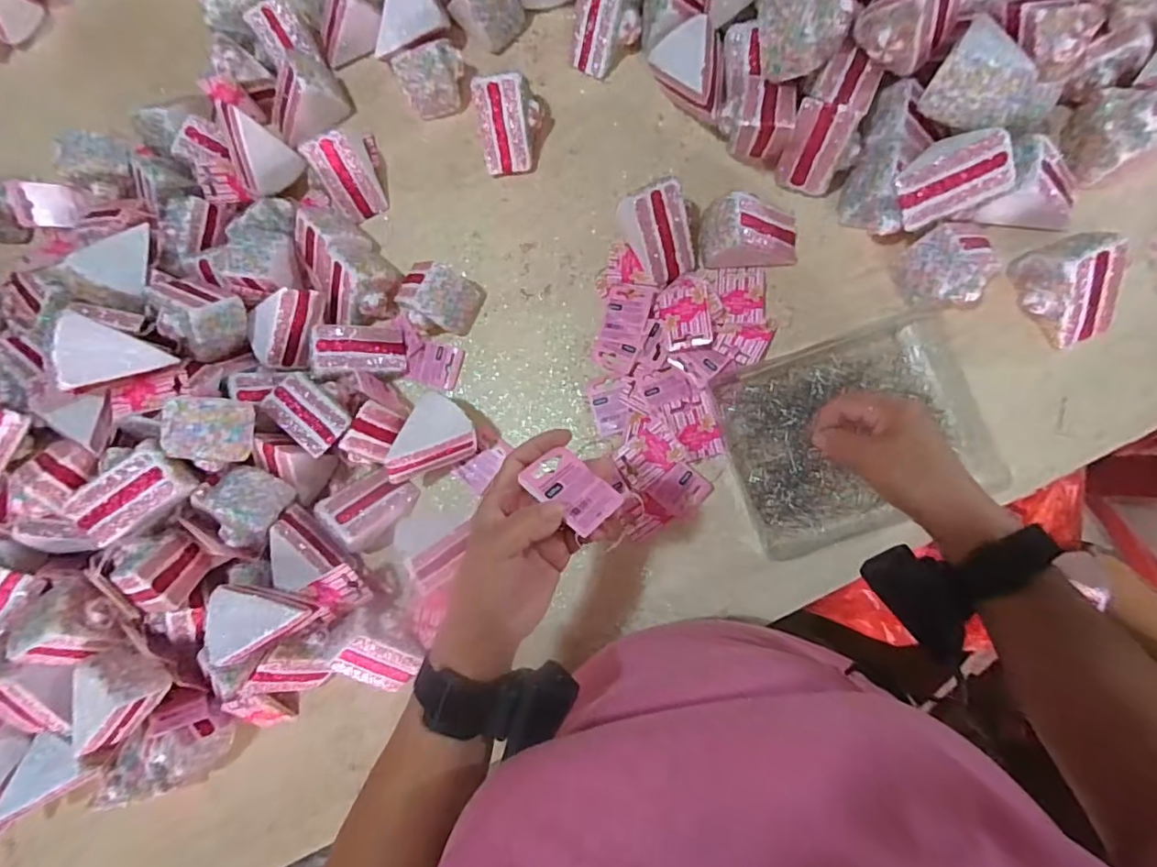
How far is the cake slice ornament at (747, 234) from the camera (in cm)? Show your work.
Edges: (698, 234), (796, 234)
Real size ≈ 9.5 cm
Size in the image = 796 - 698 = 98 px
Focal length ≈ 550 px
Depth = focal length · real size / size in the image = 550 · 9.5 / 98 = 53.3 cm
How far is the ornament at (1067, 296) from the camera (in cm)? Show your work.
Edges: (1006, 272), (1124, 272)
Real size ≈ 10.4 cm
Size in the image = 1124 - 1006 = 118 px
Depth = focal length · real size / size in the image = 550 · 10.4 / 118 = 48.5 cm
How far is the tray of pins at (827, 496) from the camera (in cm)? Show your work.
Edges: (735, 477), (973, 395)
Real size ≈ 23.9 cm
Size in the image = √((973 - 735)² + (477 - 395)²) = 252 px
Depth = focal length · real size / size in the image = 550 · 23.9 / 252 = 52.2 cm
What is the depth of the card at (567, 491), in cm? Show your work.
Edges: (534, 461), (602, 524)
Real size ≈ 6.2 cm
Size in the image = √((602 - 534)² + (524 - 461)²) = 93 px
Depth = focal length · real size / size in the image = 550 · 6.2 / 93 = 36.7 cm
